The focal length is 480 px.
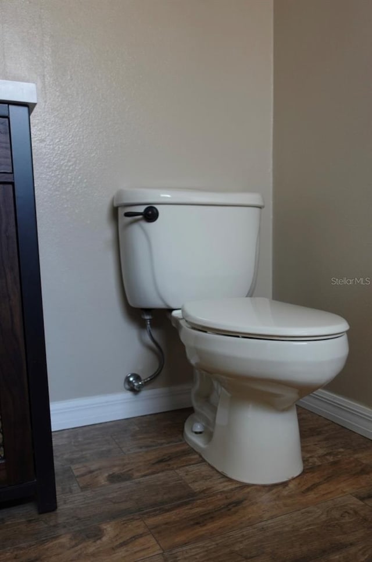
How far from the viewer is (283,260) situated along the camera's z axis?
1701mm

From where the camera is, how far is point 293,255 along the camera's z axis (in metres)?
1.65

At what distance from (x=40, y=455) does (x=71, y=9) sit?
121cm

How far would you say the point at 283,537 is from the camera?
3.06ft

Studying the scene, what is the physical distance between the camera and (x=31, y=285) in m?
0.97

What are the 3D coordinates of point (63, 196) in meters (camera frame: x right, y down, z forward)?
(-0.36, -0.25, 1.44)

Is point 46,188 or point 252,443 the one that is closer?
point 252,443

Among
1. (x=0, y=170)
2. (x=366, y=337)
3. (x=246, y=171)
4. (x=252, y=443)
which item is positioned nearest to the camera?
(x=0, y=170)

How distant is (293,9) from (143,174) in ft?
2.40

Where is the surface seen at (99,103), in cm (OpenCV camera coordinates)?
(-26, -53, 146)

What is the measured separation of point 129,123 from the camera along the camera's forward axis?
4.92 feet

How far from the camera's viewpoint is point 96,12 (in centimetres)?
143

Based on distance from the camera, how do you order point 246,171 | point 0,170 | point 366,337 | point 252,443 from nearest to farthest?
1. point 0,170
2. point 252,443
3. point 366,337
4. point 246,171

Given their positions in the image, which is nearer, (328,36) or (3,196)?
(3,196)

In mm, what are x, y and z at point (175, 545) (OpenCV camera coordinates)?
(-20, 500, 915)

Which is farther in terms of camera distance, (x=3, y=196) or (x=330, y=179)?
(x=330, y=179)

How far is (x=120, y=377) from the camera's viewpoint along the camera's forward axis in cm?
156

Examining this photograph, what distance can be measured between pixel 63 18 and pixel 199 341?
1.01 m

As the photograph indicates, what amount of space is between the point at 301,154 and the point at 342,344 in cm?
78

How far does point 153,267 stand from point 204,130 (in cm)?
53

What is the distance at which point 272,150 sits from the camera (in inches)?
67.8

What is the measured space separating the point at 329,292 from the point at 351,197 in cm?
30

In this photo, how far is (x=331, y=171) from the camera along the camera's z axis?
4.83ft
